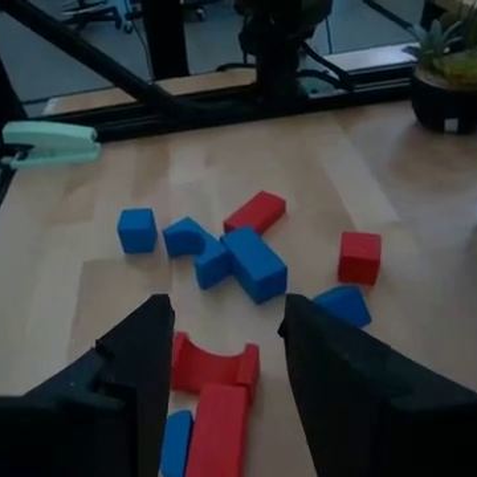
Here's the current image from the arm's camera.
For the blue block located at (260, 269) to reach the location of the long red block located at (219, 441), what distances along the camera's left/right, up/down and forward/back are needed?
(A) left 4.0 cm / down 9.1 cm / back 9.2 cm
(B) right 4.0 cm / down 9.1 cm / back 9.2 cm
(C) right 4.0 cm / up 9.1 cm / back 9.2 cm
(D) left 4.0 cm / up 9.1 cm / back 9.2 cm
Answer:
(A) left 4.0 cm / down 9.1 cm / back 9.2 cm
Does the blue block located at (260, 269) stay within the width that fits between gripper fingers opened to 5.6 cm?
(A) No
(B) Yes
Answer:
(B) Yes
